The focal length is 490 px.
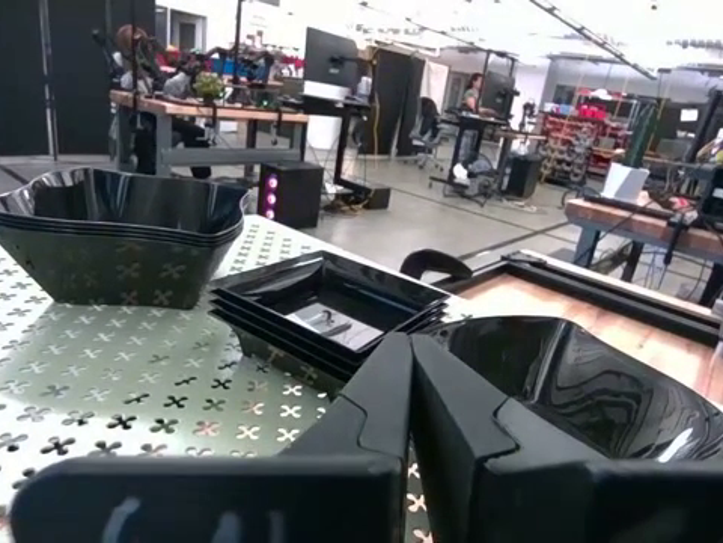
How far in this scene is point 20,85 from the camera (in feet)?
12.524

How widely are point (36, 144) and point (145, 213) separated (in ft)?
15.417

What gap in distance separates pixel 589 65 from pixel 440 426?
6.200 m

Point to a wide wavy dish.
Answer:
(594, 383)

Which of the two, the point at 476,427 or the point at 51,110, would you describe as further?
the point at 51,110

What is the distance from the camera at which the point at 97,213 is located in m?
0.234

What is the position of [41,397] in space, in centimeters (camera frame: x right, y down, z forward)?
(-8.9, 3.5, 13.6)

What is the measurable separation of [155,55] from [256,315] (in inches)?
157.58

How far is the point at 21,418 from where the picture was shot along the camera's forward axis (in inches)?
5.01

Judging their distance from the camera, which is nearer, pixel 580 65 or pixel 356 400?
pixel 356 400

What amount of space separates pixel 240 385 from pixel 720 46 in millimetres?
6081

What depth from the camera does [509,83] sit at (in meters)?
5.137

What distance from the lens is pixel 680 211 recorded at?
62.11 inches

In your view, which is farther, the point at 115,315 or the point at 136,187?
the point at 136,187

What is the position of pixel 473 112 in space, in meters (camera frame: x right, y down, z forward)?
(1.212, -1.714, 5.250)

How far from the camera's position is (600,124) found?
5629mm

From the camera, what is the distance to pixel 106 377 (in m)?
0.150

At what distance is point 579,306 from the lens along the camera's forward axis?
0.704m
